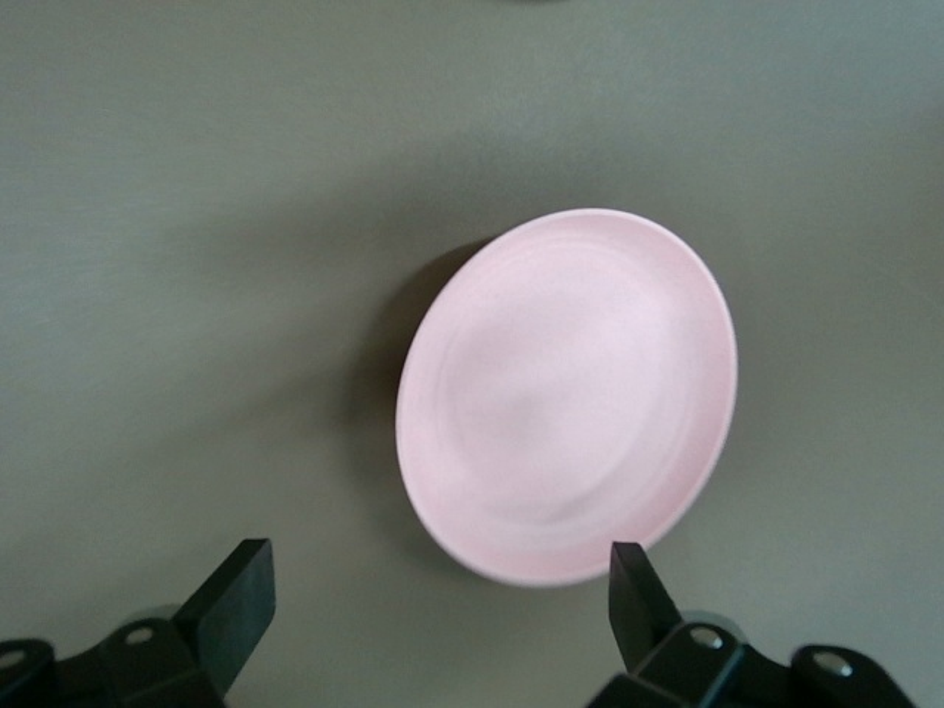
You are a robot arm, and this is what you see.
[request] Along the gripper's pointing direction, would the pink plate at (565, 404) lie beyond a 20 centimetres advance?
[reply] no
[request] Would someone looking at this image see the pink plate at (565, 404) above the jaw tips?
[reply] yes
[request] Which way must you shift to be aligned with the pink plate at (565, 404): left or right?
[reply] right
